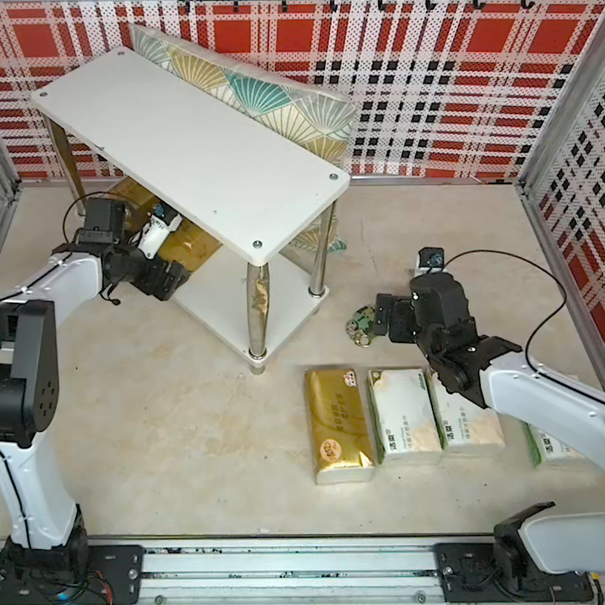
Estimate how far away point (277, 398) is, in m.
0.918
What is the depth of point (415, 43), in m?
1.034
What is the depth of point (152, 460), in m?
0.855
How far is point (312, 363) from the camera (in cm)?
96.7
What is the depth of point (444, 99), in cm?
113.8
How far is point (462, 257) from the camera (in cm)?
78.3
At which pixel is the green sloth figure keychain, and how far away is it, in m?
(361, 327), 0.988 m
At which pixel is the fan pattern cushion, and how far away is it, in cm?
(324, 126), 81.2 cm
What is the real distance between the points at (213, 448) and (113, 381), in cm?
21.6
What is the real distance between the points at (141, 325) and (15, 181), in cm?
52.0
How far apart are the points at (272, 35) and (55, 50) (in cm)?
40.7
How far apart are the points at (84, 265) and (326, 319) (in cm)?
49.1
